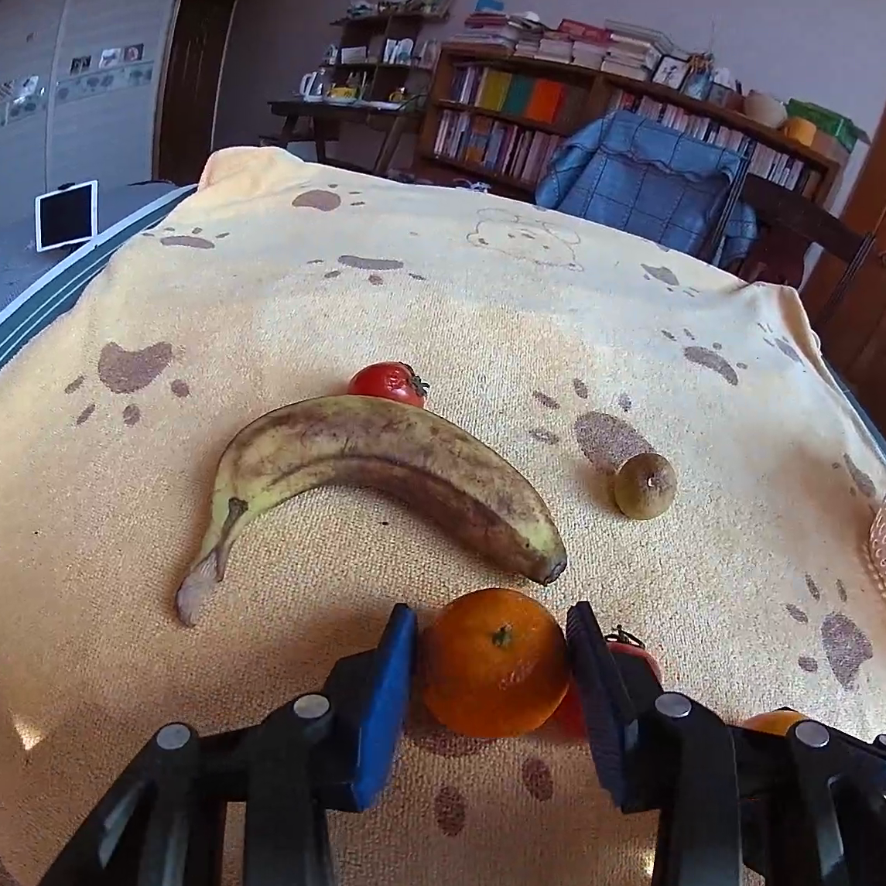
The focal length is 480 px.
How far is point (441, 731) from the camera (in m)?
0.120
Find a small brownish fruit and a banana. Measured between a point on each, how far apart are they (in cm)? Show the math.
Small brownish fruit: pixel (644, 487), depth ≈ 18.0 cm
Banana: pixel (399, 449), depth ≈ 15.2 cm
Gap in the image plane ≈ 9.0 cm
Depth gap = 18.0 − 15.2 = 2.8 cm
Total distance = √(gap in the image plane² + depth gap²) = √(9.0² + 2.8²) = 9.4 cm
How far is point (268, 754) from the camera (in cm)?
6.4
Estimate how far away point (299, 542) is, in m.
0.145
